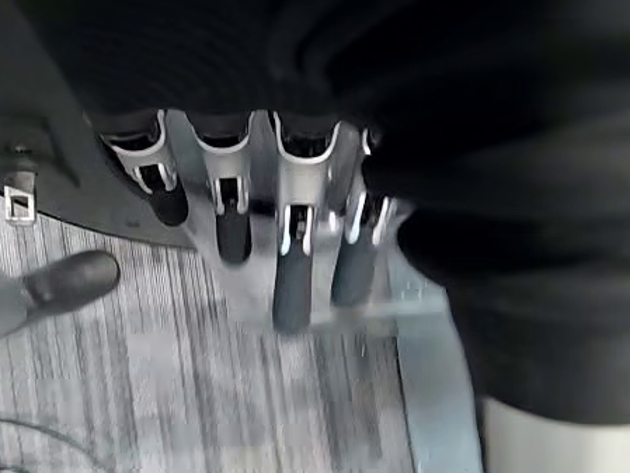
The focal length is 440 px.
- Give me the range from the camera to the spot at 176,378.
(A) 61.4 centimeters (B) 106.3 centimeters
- (A) 61.4 centimeters
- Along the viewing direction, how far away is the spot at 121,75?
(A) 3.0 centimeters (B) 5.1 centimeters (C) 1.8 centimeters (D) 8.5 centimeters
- (D) 8.5 centimeters
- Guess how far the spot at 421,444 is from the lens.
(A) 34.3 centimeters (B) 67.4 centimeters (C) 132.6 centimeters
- (B) 67.4 centimeters
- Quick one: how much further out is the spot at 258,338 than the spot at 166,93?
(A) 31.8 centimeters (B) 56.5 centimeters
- (B) 56.5 centimeters
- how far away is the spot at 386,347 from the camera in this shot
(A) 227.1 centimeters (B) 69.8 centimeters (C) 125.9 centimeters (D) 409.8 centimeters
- (B) 69.8 centimeters
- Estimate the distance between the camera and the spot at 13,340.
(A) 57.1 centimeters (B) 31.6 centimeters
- (A) 57.1 centimeters
